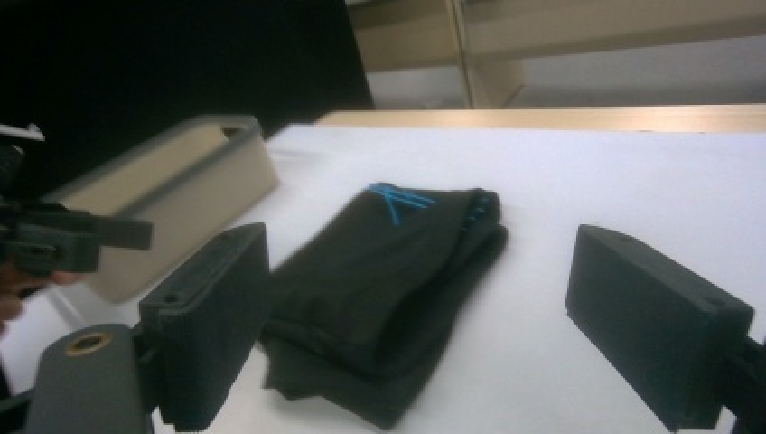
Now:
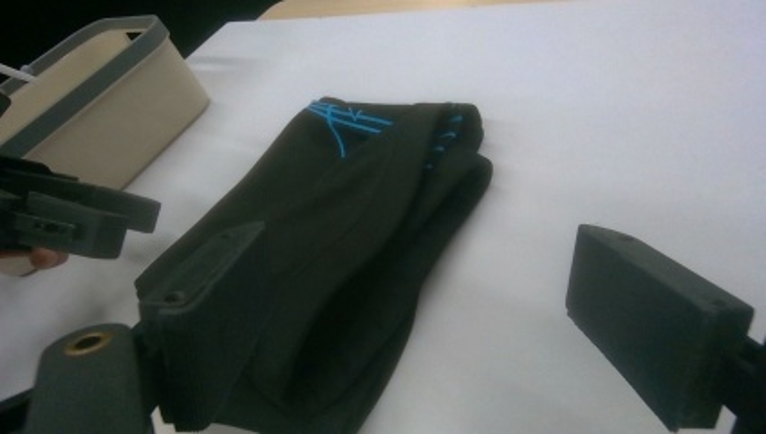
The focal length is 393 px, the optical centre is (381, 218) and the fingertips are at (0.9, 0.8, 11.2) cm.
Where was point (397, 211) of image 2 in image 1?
[443, 254]
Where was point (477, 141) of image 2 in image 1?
[496, 218]
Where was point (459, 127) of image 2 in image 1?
[486, 206]
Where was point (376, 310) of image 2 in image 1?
[426, 320]
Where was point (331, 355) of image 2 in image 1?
[397, 343]
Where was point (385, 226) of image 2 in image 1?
[435, 263]
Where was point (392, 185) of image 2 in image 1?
[439, 238]
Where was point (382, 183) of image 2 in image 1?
[431, 237]
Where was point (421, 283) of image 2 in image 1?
[458, 306]
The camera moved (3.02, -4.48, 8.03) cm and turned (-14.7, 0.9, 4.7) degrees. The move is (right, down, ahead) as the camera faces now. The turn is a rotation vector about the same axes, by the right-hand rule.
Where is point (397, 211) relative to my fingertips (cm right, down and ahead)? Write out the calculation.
In image 1: (443, 254)
Lens distortion: small
Without the rotation = (443, 254) rotated by (14.7, -0.9, -4.7) degrees = (436, 148)
Disparity in y = 148 - 211 = -63 px
Pixels from centre = 148 - 218 = -70 px
Depth = (focal length * move down - pixels from centre * move ahead) / disparity = (393 * (-4.48) - (-70) * 8.03) / (-63) = (-1760.64 - (-562.1)) / (-63) = -1198.54 / (-63) = 19.0 cm
Right of the camera = (x - centre x) * depth / focal length = (397 - 381) * 19.0 / 393 = 0.8 cm
Down from the camera = (y - centre y) * depth / focal length = (211 - 218) * 19.0 / 393 = -0.3 cm
From the fingertips = (right, down, depth) - fingertips = (0.8, -0.3, 19.0) - (0.9, 0.8, 11.2) = (-0.1, -1.1, 7.8) cm
Between the fingers? no
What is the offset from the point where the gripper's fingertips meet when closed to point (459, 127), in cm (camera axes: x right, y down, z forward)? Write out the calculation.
In image 1: (486, 206)
Lens distortion: small
Without the rotation = (486, 206) rotated by (14.7, -0.9, -4.7) degrees = (478, 93)
Disparity in y = 93 - 127 = -34 px
Pixels from centre = 93 - 218 = -125 px
Depth = (focal length * move down - pixels from centre * move ahead) / disparity = (393 * (-4.48) - (-125) * 8.03) / (-34) = (-1760.64 - (-1003.75)) / (-34) = -756.89 / (-34) = 22.3 cm
Right of the camera = (x - centre x) * depth / focal length = (459 - 381) * 22.3 / 393 = 4.4 cm
Down from the camera = (y - centre y) * depth / focal length = (127 - 218) * 22.3 / 393 = -5.2 cm
From the fingertips = (right, down, depth) - fingertips = (4.4, -5.2, 22.3) - (0.9, 0.8, 11.2) = (3.5, -6.0, 11.1) cm
Between the fingers? no
